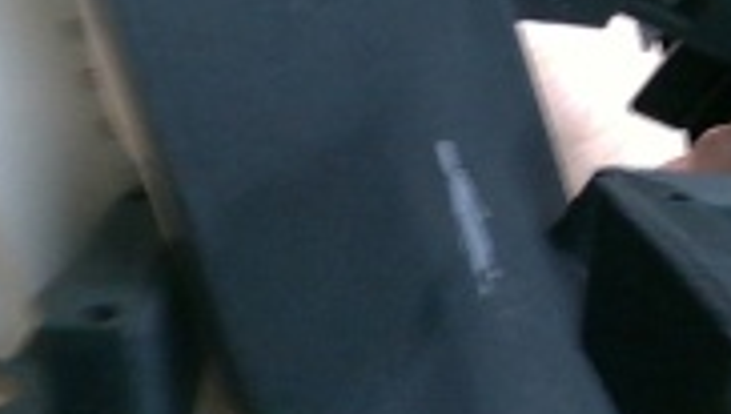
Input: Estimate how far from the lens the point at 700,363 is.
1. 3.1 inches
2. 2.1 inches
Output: 1. 3.1 inches
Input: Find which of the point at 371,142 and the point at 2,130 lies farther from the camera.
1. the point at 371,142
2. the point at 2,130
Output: 1. the point at 371,142
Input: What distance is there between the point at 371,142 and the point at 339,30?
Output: 0.7 inches
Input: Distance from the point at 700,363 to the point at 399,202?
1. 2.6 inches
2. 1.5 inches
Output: 1. 2.6 inches
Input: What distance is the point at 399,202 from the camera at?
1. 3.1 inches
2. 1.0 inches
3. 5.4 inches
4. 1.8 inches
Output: 3. 5.4 inches
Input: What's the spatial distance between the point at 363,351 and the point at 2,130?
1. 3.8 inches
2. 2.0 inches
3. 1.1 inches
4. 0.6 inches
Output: 2. 2.0 inches
